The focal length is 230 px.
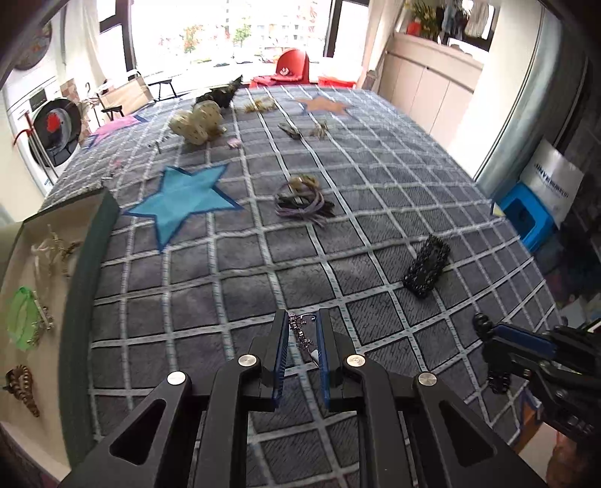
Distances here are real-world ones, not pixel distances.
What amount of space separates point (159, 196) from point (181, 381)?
0.216m

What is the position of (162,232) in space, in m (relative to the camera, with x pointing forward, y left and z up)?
(0.189, 0.128, 0.012)

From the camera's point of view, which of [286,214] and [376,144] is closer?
[286,214]

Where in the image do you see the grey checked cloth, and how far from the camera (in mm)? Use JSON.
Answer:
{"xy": [232, 277], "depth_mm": 169}

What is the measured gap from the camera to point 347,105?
0.421 meters

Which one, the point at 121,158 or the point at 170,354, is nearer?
the point at 170,354

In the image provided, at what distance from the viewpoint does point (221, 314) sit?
0.151m

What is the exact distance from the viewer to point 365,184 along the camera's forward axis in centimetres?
25.0

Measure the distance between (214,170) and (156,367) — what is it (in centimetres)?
21.1

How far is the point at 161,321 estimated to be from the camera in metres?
0.142

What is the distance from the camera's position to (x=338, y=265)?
18.3cm

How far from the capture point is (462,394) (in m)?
0.119

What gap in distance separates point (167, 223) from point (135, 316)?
9.3cm

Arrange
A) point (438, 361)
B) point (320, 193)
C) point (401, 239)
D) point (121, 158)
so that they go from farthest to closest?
point (121, 158) → point (320, 193) → point (401, 239) → point (438, 361)

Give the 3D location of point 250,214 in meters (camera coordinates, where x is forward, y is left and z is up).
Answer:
(0.208, 0.045, 0.027)

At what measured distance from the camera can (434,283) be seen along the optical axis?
172 mm

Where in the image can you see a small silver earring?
(302, 337)

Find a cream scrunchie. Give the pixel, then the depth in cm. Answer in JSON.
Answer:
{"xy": [195, 121], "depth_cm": 25.9}

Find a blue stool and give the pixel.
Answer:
(526, 219)

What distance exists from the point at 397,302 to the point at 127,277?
0.742 feet

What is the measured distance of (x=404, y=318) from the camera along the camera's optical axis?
159mm

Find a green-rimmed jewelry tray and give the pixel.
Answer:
[80, 300]
